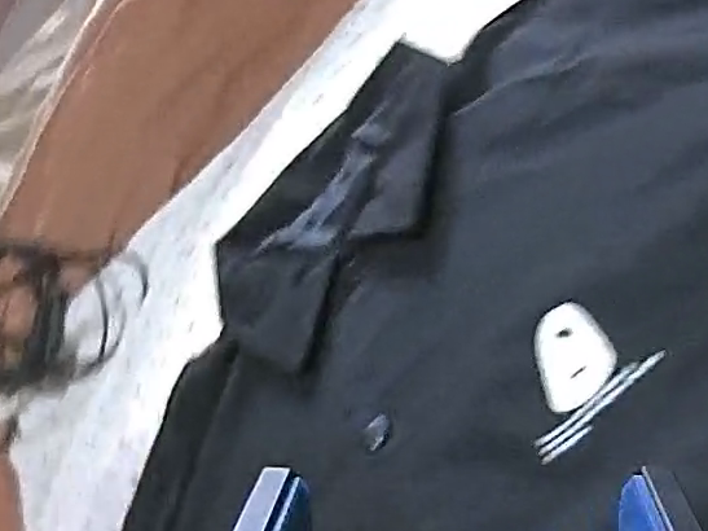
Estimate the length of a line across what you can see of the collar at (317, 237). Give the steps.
Real size: about 17.6 cm
Edges: (233, 337), (446, 87)
Size in pixels = sqrt((446 - 233)^2 + (337 - 87)^2) = 328 px
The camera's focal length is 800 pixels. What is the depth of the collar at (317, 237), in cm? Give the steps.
Distance from the camera = focal length * real size / size in pixels = 800 * 17.6 / 328 = 42.9 cm
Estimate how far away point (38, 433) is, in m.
0.683
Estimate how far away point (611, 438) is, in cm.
22.5
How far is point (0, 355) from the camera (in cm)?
66.9
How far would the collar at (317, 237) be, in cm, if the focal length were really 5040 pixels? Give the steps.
Distance from the camera = focal length * real size / size in pixels = 5040 * 17.6 / 328 = 270.4 cm
